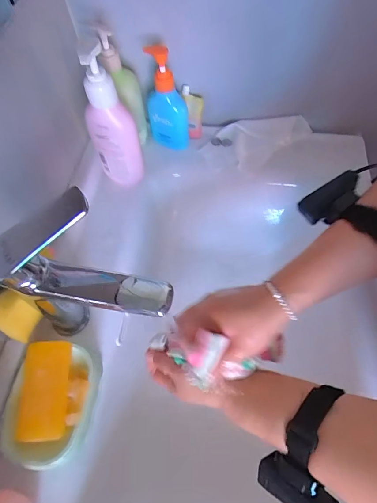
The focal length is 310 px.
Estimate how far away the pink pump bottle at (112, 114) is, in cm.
45.8
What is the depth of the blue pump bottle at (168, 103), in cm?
52.6
